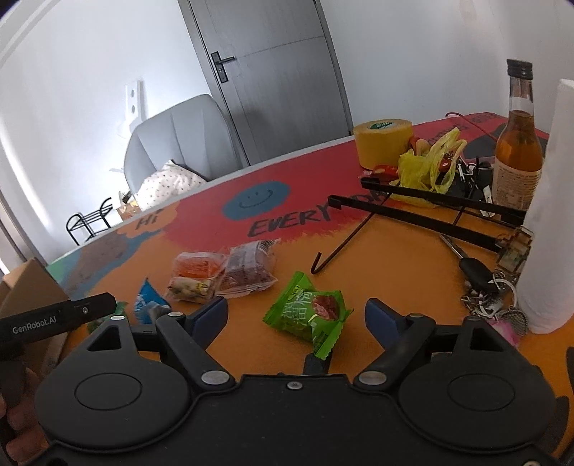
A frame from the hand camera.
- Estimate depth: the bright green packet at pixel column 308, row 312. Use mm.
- Approximately 162 mm.
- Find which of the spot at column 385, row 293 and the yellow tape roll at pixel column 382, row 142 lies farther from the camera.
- It would be the yellow tape roll at pixel column 382, row 142.
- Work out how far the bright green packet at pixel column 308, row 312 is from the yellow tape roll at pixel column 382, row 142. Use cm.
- Approximately 23.8 cm.
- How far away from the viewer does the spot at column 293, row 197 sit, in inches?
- 13.3 in, roughly.
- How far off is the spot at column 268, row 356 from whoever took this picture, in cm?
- 17.3 cm from the camera.
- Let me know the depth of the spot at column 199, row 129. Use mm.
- Around 916 mm.
